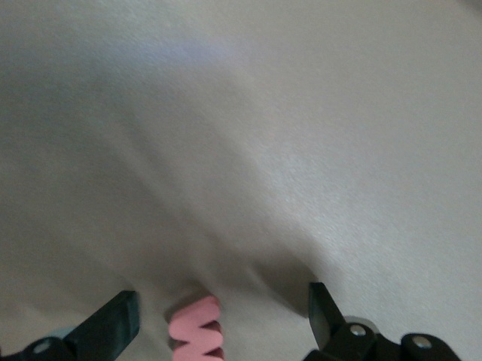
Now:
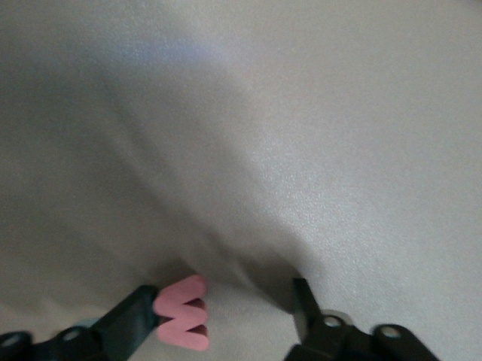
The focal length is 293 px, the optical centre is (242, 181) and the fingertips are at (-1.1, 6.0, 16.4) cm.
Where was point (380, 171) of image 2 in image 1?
[392, 174]
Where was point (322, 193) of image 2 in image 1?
[333, 195]
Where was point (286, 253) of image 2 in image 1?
[301, 256]
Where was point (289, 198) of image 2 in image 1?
[300, 201]
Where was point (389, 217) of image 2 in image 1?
[403, 219]
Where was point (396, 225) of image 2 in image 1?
[410, 227]
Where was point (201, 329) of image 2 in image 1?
[218, 352]
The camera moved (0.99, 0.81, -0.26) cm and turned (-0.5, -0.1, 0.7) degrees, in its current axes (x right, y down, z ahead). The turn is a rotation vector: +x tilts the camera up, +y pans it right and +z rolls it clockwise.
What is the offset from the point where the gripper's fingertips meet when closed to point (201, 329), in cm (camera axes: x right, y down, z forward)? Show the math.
Same point in image 1: (218, 352)
Lens distortion: small
Without the rotation = (218, 352) rotated by (0.5, 0.1, -0.7) degrees = (221, 349)
Parallax in x = 221 - 201 = 20 px
Pixels from centre = 221 - 242 = -21 px
Depth = (focal length * move right - pixels from centre * move ahead) / parallax = (293 * 0.99 - (-21) * (-0.26)) / 20 = (290.07 - 5.46) / 20 = 284.61 / 20 = 14.2 cm
Right of the camera = (x - centre x) * depth / focal length = (201 - 242) * 14.2 / 293 = -2.0 cm
Down from the camera = (y - centre y) * depth / focal length = (329 - 181) * 14.2 / 293 = 7.2 cm
Offset = (right, down, depth) - fingertips = (-2.0, 7.2, 14.2) - (-1.1, 6.0, 16.4) = (-0.9, 1.2, -2.2) cm
Between the fingers? yes
